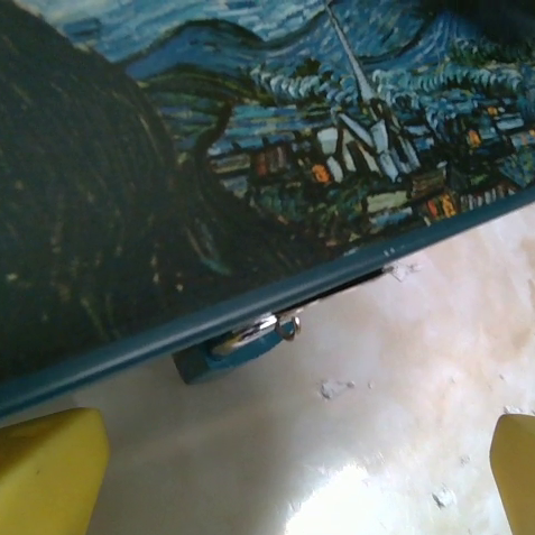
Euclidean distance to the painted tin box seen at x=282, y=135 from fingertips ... 6 centimetres
